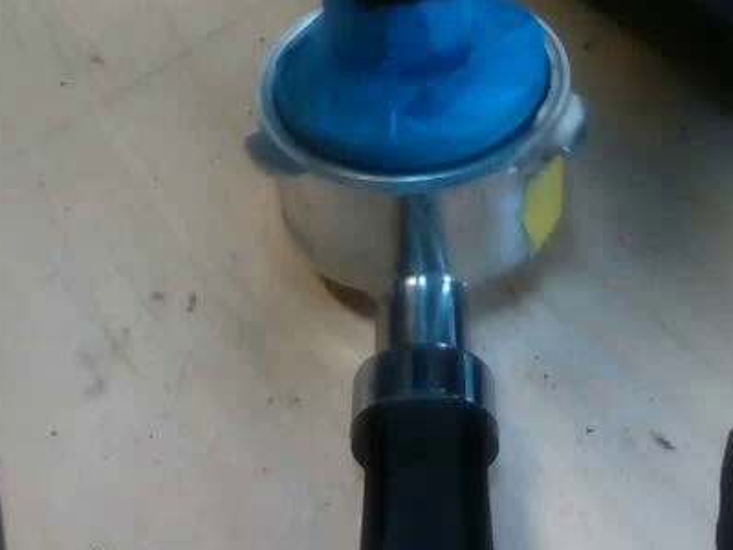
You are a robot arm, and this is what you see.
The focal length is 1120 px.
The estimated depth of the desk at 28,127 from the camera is 26.2 cm.
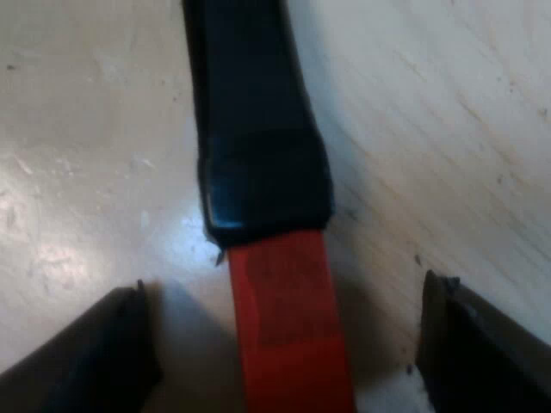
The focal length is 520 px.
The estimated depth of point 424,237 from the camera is 12.3 cm.
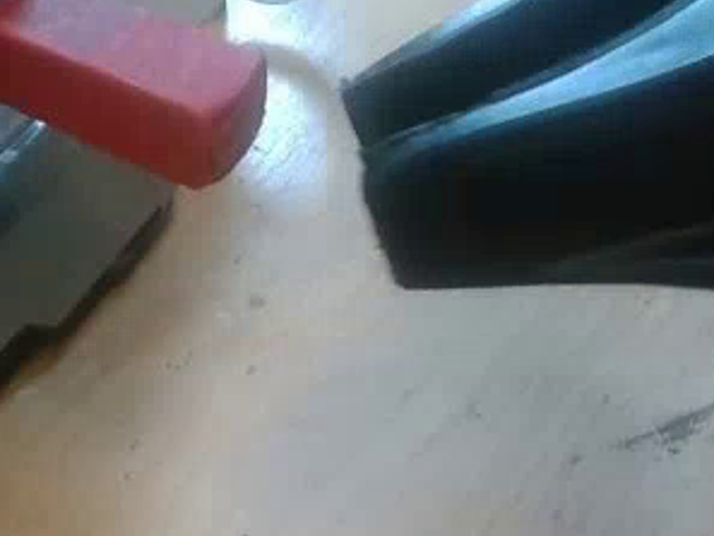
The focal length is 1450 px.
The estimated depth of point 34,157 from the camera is 36.9 cm.
